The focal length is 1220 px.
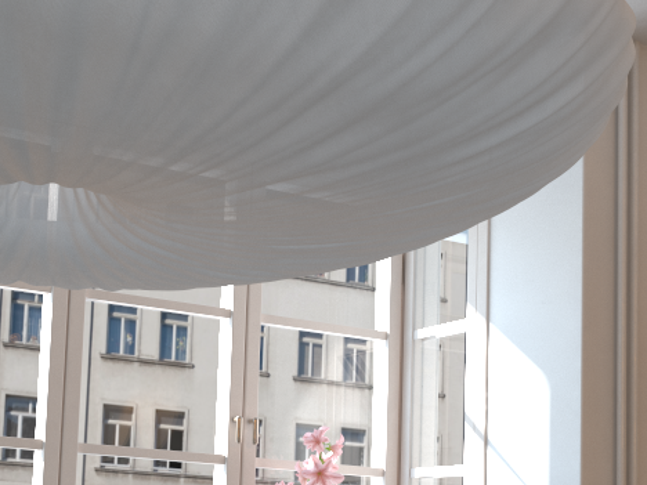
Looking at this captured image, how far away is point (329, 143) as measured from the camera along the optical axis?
134 centimetres

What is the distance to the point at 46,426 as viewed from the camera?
12.9 feet

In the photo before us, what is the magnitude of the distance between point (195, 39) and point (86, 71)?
0.38 feet

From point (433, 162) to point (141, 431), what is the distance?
5282cm

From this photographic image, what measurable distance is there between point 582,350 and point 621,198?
0.53 meters

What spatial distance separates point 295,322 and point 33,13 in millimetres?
3521

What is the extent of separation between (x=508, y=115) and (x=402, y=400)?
3.44 meters

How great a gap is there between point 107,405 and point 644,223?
5057cm

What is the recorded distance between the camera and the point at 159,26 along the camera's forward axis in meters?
1.12

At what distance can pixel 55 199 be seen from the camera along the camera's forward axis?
169cm

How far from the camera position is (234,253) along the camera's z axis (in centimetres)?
171

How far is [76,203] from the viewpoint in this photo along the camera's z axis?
170 cm

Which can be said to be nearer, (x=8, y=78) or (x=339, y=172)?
(x=8, y=78)

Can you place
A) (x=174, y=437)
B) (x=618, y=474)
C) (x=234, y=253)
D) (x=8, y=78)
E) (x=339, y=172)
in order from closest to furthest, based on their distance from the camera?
(x=8, y=78), (x=339, y=172), (x=234, y=253), (x=618, y=474), (x=174, y=437)

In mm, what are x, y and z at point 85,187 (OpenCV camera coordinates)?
(-287, -67, 1475)

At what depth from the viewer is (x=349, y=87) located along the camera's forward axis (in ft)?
4.10

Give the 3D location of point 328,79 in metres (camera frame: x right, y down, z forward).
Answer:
(0.00, -0.15, 1.22)

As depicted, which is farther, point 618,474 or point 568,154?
point 618,474

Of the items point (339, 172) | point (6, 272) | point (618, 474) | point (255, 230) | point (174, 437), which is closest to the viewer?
point (339, 172)

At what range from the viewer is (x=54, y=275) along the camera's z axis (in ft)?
6.13

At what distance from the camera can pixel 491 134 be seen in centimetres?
142

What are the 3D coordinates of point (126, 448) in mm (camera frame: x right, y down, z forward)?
(-670, 697, 4094)

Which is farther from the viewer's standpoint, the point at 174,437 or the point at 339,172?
the point at 174,437
